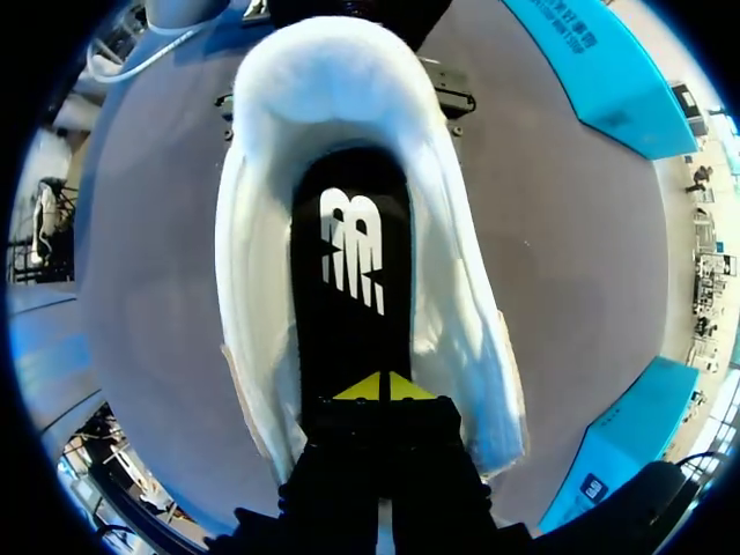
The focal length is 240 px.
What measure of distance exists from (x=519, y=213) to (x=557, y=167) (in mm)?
78

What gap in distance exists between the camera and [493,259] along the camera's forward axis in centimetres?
16.3

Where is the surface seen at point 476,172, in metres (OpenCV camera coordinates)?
(0.066, -0.081, 0.156)

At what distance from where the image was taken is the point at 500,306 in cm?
16.8

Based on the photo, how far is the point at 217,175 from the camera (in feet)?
0.425

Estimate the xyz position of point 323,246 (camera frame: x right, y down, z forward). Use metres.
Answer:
(-0.029, -0.017, 0.109)

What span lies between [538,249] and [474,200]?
0.227ft

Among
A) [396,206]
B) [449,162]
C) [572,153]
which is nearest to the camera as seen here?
[449,162]

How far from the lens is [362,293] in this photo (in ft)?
0.368

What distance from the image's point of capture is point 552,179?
0.544ft

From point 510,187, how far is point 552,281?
0.284 feet

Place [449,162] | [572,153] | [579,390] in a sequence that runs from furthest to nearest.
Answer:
[579,390]
[572,153]
[449,162]

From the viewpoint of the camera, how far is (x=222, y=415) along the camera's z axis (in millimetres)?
145

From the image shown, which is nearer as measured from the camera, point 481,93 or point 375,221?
point 375,221

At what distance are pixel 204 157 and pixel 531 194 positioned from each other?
258 mm

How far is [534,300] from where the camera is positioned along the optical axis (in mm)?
173

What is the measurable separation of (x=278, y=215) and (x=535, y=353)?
0.710 feet

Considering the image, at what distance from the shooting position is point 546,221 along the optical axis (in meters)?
0.168

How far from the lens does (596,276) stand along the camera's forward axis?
184 mm

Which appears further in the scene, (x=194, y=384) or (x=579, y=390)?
(x=579, y=390)

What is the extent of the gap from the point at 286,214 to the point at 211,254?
0.271 ft

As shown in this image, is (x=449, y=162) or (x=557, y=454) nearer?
(x=449, y=162)

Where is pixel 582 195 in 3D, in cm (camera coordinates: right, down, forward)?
(19.6, -8.9, 17.3)
